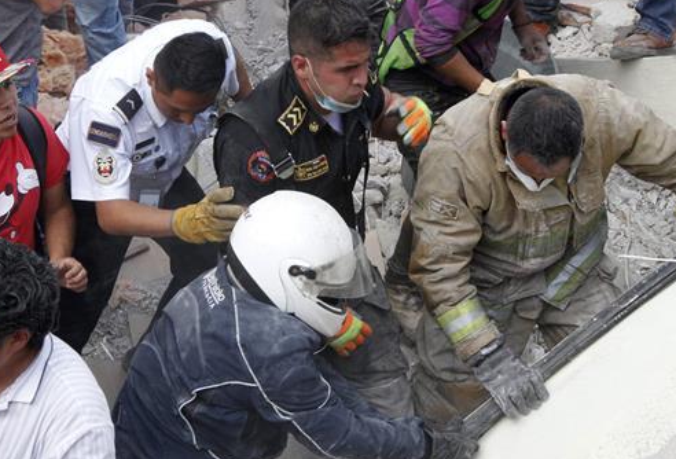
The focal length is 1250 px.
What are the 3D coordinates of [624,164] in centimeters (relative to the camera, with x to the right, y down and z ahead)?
(97, -22, 432)

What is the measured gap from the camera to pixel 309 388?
345cm

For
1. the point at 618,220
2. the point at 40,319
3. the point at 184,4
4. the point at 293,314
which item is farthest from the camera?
the point at 184,4

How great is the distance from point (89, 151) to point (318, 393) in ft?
4.06

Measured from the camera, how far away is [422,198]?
4242 mm

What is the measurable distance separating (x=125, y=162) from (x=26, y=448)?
1457 millimetres

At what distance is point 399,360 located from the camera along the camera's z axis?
14.4ft

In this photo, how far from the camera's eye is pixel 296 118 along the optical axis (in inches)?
165

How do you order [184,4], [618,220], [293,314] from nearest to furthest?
[293,314]
[618,220]
[184,4]

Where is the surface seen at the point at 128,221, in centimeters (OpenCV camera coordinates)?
(-69, -3, 412)

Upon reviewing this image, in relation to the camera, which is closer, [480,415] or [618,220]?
[480,415]

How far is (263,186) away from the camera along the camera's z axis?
4179mm

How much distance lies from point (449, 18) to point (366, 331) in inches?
61.0

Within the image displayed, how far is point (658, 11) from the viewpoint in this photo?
5.72 metres

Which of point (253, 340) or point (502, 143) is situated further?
point (502, 143)

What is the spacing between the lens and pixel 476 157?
4.14 metres

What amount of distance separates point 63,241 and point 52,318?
1.21 m

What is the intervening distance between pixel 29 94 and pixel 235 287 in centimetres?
199

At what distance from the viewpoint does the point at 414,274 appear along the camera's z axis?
4299mm

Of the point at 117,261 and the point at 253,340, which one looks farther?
the point at 117,261

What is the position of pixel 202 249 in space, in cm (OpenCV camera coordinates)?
(-52, 8, 475)

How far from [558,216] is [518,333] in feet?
1.80

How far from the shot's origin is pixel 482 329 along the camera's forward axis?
4.14 meters
